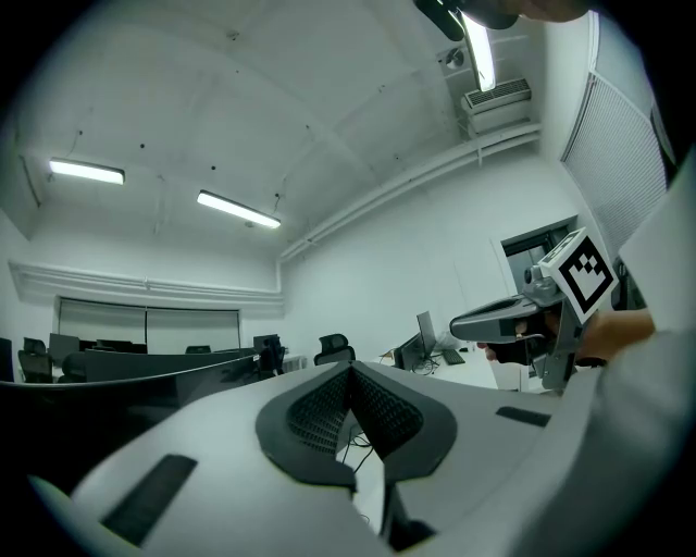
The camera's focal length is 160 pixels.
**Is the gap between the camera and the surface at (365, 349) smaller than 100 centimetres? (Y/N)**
N.

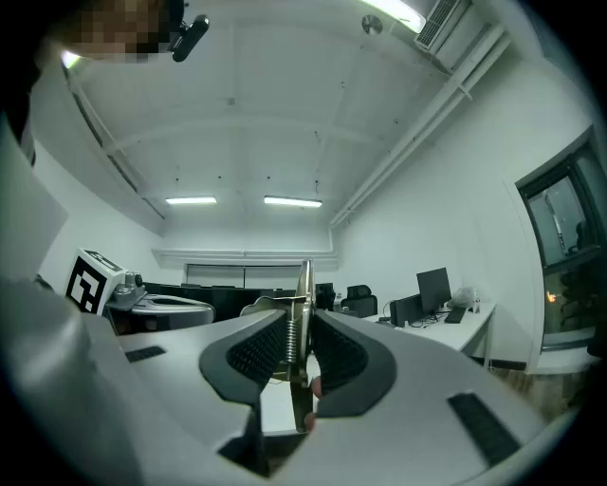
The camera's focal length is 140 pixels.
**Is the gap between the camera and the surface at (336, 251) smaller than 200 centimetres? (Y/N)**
N.

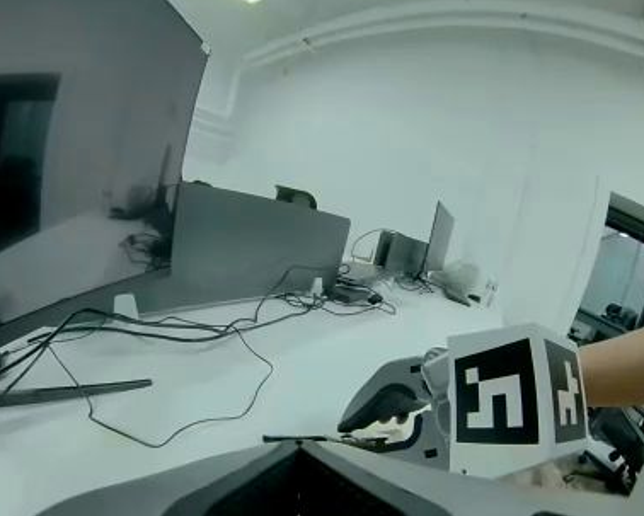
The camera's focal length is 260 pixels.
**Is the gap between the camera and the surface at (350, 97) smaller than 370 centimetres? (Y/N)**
Y.

